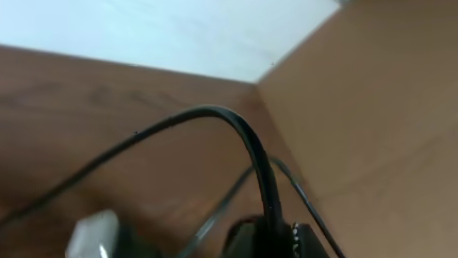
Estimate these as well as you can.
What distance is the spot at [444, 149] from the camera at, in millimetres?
747 mm.

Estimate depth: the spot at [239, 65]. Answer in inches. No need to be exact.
The depth is 38 in.

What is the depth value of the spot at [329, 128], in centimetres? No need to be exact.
93 cm, roughly.

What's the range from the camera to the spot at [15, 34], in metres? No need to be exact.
About 0.58 m.

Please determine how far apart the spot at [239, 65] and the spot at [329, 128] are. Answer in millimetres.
Looks like 304 mm.

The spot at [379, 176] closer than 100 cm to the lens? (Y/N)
Y.

